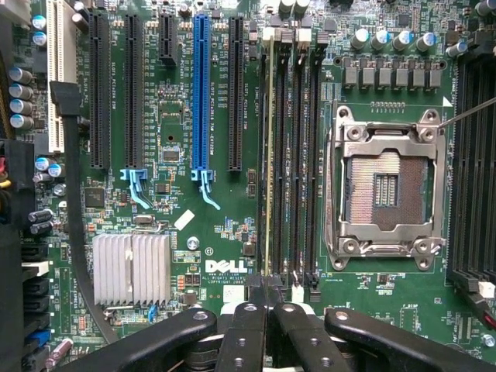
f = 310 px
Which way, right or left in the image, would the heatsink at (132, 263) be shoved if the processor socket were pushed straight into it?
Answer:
Left.
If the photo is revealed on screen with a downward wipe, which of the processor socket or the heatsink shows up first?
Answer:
The processor socket.
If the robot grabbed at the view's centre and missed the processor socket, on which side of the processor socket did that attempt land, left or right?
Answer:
Left.
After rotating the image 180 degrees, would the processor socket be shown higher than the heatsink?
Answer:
No.
